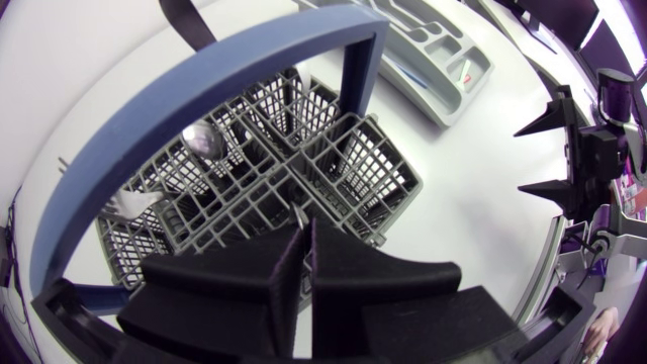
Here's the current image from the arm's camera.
What's the front-to-back distance from the blue handle at <182, 111> to the spoon at <205, 138>, relative to the camera? A rough figure will do.
=> 3in
From where this photo was taken, how far away is the spot at <439, 218>? A rough figure will do.
=> 10in
How far back from the lens is the spot at <322, 19>? A rough figure will do.
=> 3in
What depth would a depth sensor at the camera report for the spot at <321, 71>? A rough figure will do.
=> 13in
distance from the spoon at <205, 138> to the blue handle at <182, 111>? A rough figure will do.
=> 4in
Range to the spot at <424, 119>? A rough figure will do.
=> 12in
